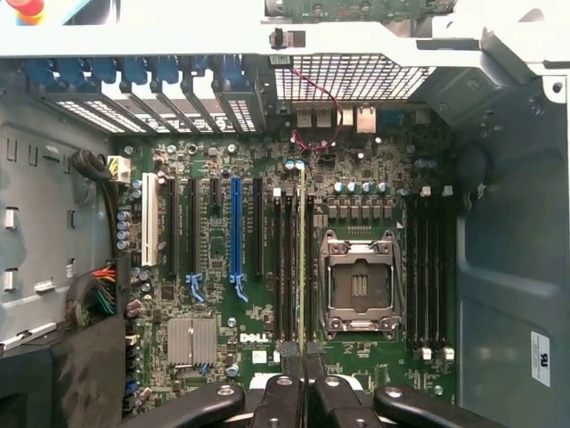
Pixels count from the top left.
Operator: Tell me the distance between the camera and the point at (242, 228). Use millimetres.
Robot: around 334 mm
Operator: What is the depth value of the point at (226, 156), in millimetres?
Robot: around 338 mm
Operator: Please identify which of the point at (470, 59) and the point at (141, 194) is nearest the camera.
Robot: the point at (470, 59)
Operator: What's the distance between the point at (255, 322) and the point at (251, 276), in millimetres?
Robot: around 43 mm
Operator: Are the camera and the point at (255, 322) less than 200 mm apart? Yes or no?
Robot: no
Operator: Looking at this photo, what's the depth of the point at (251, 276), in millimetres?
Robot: around 334 mm
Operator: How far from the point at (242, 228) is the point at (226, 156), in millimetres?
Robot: around 71 mm
